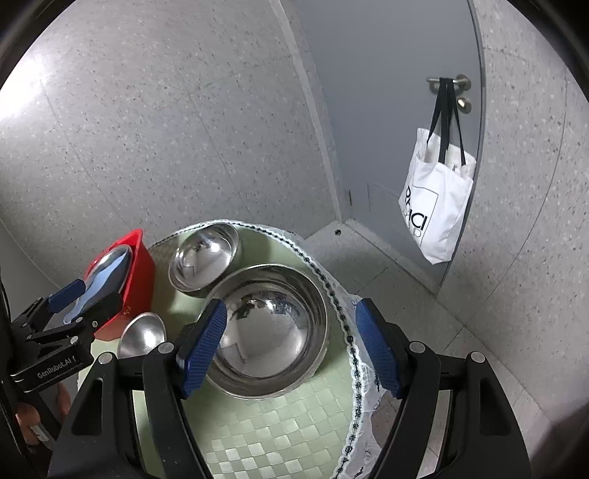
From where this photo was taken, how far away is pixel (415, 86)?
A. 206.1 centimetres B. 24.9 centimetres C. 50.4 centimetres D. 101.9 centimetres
C
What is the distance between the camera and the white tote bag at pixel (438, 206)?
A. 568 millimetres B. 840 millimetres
A
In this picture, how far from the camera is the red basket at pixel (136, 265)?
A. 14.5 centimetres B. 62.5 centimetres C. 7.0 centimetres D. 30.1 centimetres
D
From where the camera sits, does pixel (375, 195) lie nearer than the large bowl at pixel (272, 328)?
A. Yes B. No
B
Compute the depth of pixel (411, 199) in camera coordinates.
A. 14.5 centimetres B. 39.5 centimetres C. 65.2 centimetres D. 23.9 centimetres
C
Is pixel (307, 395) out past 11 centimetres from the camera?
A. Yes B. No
A
